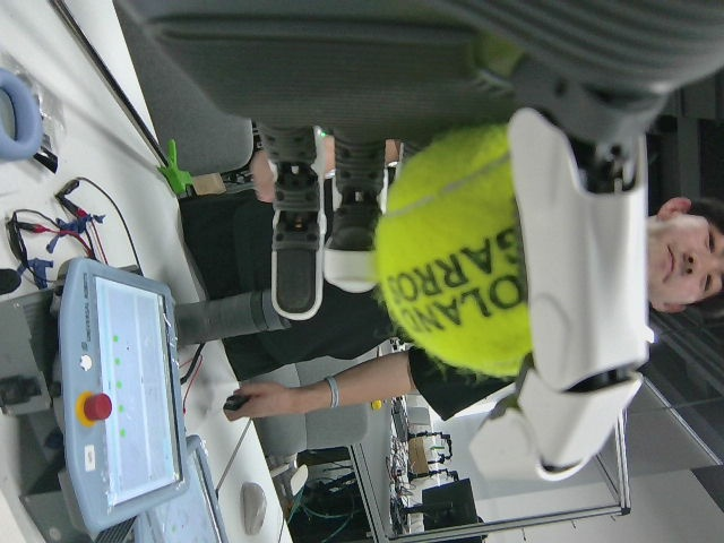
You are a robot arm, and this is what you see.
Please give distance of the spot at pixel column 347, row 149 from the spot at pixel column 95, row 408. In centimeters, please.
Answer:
51.3 centimeters
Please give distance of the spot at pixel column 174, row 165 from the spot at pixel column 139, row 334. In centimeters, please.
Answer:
57.6 centimeters
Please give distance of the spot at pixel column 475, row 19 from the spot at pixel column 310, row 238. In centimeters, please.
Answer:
13.7 centimeters
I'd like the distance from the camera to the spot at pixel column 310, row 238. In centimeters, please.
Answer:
20.0 centimeters
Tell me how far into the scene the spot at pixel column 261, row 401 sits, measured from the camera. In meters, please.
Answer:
1.065 meters
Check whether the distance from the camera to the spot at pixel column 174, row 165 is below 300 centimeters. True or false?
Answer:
True
